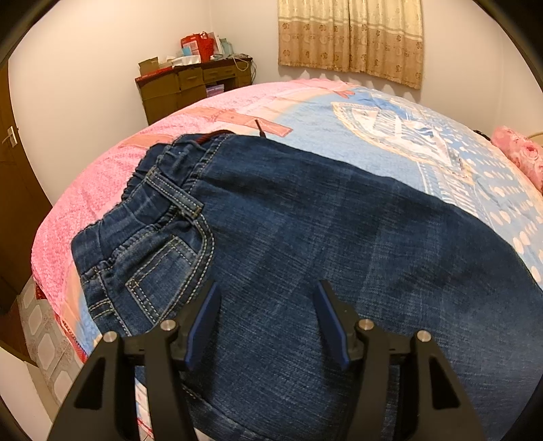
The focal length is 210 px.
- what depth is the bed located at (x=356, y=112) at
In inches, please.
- 15.0 inches
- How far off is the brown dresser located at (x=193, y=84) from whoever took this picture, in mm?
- 1326 millimetres
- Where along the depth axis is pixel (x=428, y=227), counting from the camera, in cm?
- 11.4 centimetres
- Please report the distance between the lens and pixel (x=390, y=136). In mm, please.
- 311 millimetres
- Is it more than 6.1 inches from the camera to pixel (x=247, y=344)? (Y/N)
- N
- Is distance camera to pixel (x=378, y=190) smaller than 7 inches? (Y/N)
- Y
